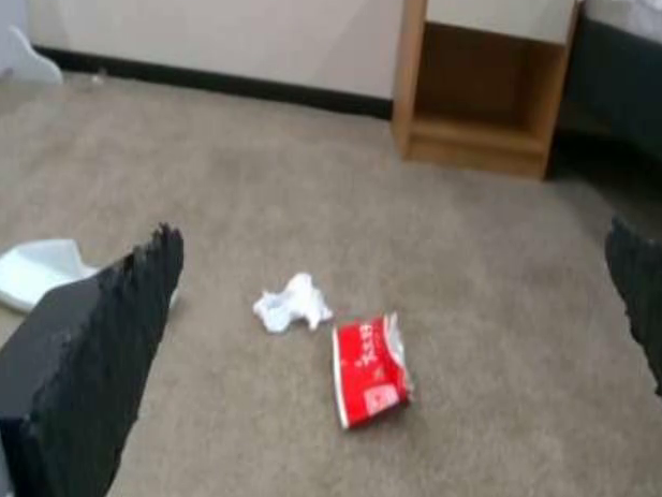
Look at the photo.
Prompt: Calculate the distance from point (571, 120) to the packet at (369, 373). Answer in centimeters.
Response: Roughly 127.1 centimeters.

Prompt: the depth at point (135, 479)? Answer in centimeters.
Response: Roughly 53.0 centimeters.

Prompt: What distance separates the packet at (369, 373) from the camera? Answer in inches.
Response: Roughly 25.4 inches.

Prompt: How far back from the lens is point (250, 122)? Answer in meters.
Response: Roughly 1.450 meters.

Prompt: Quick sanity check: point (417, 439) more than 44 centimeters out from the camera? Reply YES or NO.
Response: YES.

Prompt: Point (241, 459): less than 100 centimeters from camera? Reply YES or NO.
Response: YES.

